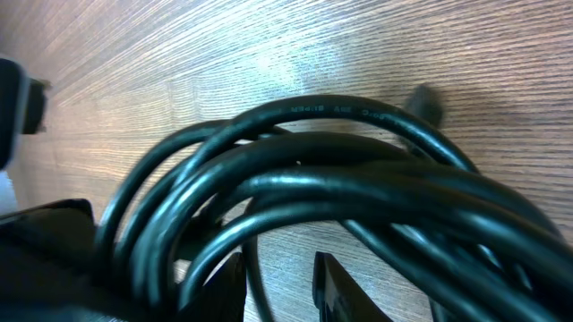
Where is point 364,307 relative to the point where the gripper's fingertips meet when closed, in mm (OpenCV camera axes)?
(17, -4, -35)

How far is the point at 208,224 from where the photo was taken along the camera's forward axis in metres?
0.078

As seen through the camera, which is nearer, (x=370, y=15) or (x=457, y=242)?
(x=457, y=242)

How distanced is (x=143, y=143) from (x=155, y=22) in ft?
0.384

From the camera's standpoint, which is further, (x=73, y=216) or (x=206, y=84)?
(x=206, y=84)

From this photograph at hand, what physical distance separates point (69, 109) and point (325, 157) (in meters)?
0.476

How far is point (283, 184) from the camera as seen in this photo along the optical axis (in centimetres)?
6.5

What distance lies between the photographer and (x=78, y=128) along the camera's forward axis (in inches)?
15.87

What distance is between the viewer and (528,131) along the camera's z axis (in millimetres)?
114

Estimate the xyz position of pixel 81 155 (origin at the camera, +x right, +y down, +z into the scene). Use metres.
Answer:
(-0.289, -0.007, 0.411)

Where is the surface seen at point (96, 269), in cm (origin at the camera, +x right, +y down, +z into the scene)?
(-5.5, 3.2, 8.5)

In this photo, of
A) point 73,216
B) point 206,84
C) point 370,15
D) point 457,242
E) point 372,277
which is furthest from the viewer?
point 206,84

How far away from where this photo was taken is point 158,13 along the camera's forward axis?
25.0 cm

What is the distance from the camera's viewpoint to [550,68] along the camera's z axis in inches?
4.24

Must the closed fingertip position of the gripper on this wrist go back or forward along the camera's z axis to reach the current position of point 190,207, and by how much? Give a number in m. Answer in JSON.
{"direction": "back", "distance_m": 0.024}

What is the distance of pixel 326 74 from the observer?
163 mm

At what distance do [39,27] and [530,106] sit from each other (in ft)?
1.964

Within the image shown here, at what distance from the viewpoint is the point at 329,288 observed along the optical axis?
3.10 inches

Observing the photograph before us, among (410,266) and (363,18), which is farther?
(363,18)

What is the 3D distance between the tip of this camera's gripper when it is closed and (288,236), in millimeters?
104

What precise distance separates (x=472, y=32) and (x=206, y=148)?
0.120 metres

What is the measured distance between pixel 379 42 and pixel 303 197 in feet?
0.367

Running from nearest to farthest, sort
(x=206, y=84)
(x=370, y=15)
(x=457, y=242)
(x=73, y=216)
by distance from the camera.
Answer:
(x=457, y=242), (x=73, y=216), (x=370, y=15), (x=206, y=84)

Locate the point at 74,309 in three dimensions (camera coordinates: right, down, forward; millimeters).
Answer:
(-54, 38, 74)

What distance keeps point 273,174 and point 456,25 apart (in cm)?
11.3

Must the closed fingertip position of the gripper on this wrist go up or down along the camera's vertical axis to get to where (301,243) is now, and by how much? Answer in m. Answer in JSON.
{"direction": "down", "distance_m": 0.020}

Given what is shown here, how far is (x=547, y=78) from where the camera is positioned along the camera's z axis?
0.109m
